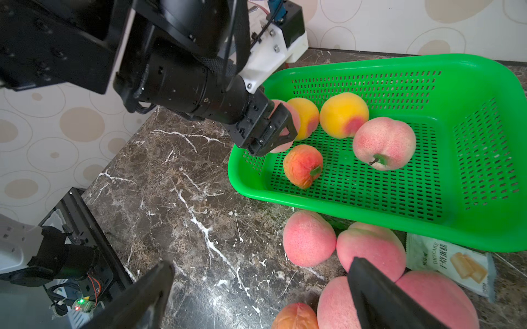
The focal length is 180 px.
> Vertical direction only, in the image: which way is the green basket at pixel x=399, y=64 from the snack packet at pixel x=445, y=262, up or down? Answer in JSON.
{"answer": "up"}
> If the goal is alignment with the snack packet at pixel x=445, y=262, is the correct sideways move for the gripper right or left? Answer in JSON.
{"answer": "right"}
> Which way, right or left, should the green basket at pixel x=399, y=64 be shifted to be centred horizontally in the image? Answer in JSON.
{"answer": "left"}
